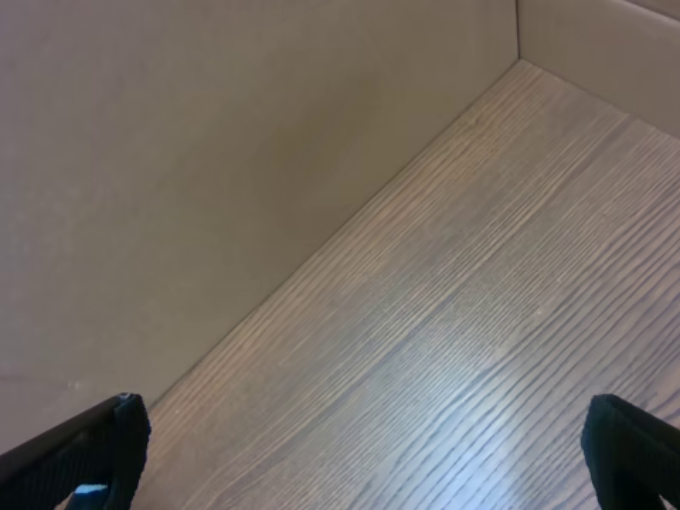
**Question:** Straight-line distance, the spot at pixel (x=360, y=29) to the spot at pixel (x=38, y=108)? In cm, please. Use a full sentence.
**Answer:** The estimated distance from the spot at pixel (x=38, y=108) to the spot at pixel (x=360, y=29) is 27.1 centimetres.

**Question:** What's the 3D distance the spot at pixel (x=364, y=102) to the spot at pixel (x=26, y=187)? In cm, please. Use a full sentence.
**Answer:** Measured point to point, the spot at pixel (x=364, y=102) and the spot at pixel (x=26, y=187) are 31.4 centimetres apart.

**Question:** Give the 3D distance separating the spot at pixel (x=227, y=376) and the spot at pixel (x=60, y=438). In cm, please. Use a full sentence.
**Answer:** The spot at pixel (x=60, y=438) lies at a distance from the spot at pixel (x=227, y=376) of about 53.5 centimetres.

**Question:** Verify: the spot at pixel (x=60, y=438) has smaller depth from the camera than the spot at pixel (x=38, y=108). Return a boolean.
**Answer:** True

